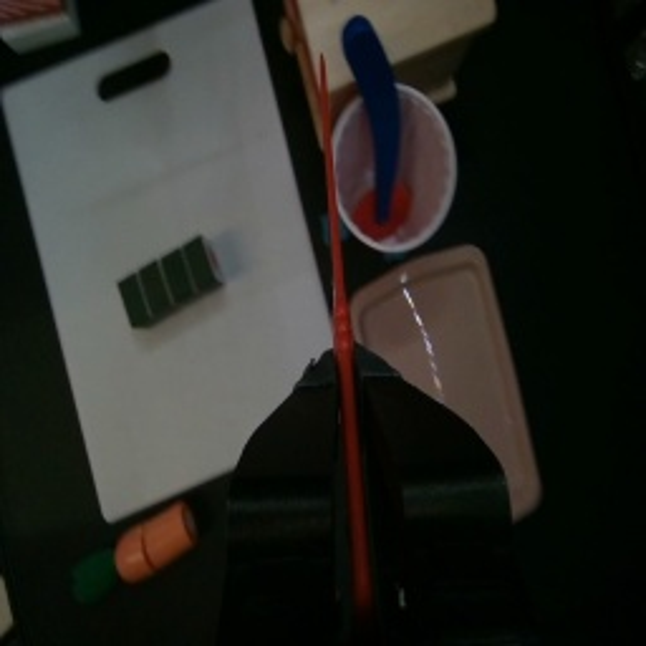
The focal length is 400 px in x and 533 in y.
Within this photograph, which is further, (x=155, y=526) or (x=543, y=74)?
(x=543, y=74)

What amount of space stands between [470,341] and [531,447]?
10.3 centimetres

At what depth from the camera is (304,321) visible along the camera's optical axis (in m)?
0.418

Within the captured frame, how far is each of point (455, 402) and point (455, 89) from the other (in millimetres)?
250

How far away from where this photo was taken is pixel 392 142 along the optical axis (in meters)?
0.335

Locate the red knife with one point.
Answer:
(341, 301)

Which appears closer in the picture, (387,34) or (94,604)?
(387,34)

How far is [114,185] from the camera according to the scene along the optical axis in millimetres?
420

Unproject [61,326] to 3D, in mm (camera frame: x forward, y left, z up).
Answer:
(417, 281, -2)

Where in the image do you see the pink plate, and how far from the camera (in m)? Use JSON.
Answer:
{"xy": [450, 341], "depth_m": 0.419}

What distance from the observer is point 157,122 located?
42.2 centimetres

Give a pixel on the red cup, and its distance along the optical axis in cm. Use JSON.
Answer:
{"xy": [427, 172], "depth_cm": 35.4}

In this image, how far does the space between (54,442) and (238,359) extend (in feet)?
0.679

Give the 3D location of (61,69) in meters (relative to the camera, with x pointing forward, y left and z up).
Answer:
(0.422, 0.285, 0.206)

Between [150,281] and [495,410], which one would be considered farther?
[495,410]

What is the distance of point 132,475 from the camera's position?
0.413m

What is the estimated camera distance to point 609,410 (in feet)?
1.375

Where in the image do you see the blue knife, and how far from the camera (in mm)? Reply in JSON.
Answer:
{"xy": [372, 76], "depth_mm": 294}

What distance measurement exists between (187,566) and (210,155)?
0.327 metres

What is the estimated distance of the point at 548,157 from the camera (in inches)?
16.76

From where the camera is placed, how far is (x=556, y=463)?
417 mm

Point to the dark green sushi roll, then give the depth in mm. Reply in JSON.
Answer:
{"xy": [172, 278], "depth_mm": 380}
